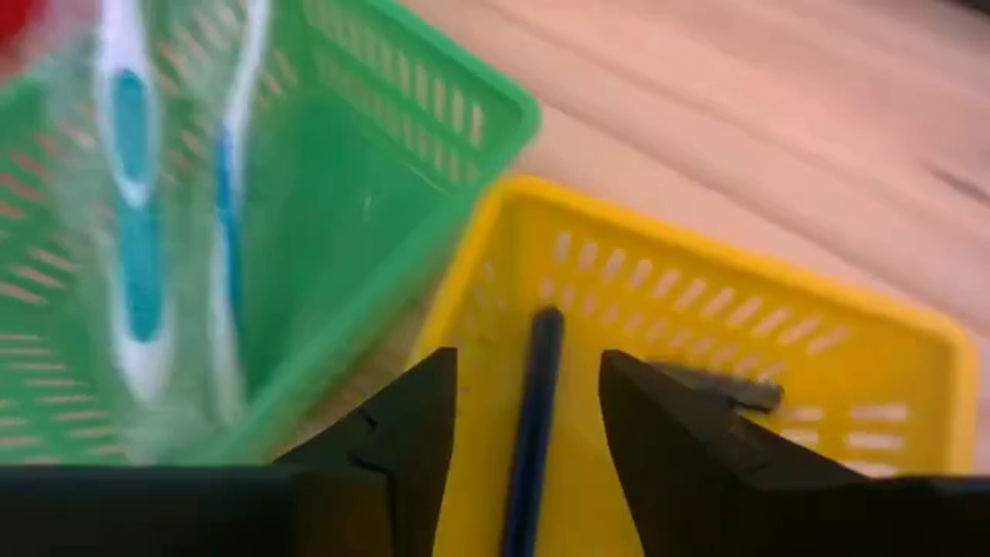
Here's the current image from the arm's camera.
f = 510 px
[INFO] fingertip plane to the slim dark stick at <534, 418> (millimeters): 22
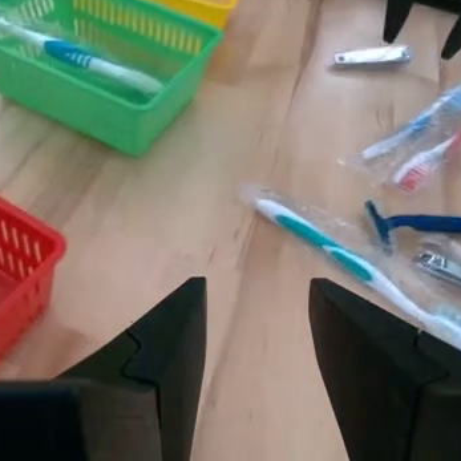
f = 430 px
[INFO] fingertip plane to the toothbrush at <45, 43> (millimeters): 224
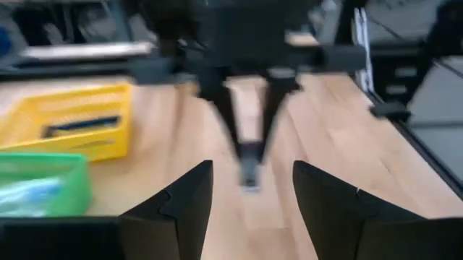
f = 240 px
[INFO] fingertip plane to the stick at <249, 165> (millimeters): 76
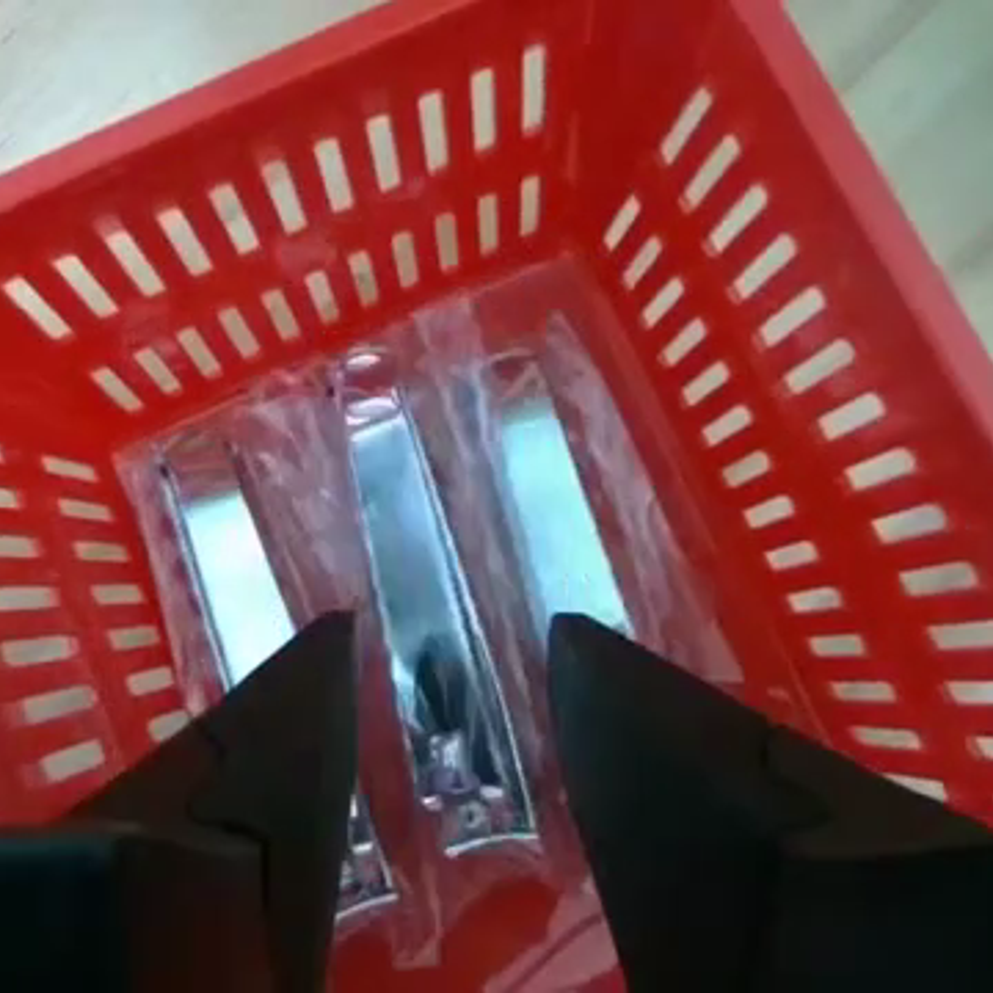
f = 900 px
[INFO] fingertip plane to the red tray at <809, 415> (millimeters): 12
